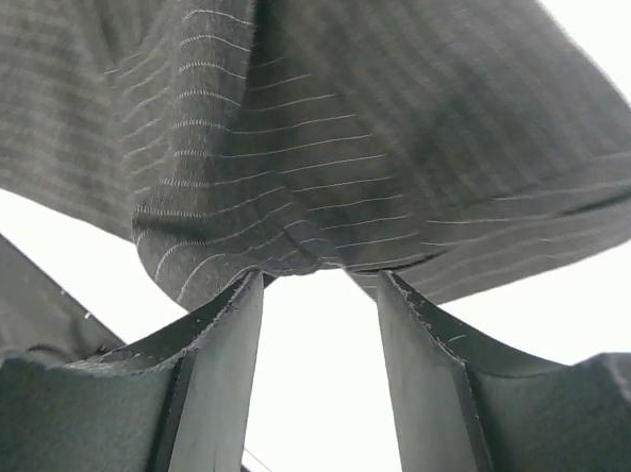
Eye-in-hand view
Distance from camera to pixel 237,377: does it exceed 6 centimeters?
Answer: Yes
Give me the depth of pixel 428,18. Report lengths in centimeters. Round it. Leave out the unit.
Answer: 21
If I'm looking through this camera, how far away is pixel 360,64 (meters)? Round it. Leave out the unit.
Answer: 0.22
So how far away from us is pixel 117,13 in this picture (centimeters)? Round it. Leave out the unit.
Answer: 25
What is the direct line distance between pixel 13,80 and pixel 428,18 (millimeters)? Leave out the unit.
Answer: 256
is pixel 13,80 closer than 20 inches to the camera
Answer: Yes
